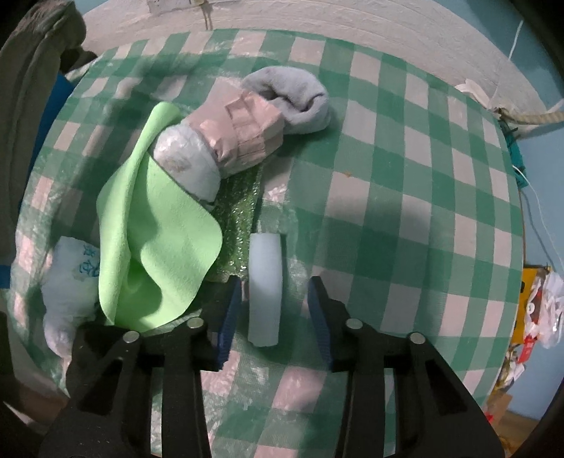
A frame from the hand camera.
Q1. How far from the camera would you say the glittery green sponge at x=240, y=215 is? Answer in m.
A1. Depth: 0.138 m.

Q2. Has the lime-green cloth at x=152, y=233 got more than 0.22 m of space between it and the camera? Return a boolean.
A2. false

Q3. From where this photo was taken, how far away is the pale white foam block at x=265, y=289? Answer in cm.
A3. Its depth is about 12.3 cm.

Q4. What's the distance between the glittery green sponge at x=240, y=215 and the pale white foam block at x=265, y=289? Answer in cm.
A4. 4.9 cm

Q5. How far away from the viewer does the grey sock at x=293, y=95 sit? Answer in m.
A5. Maybe 0.114 m.

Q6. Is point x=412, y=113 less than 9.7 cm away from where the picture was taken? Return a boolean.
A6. false

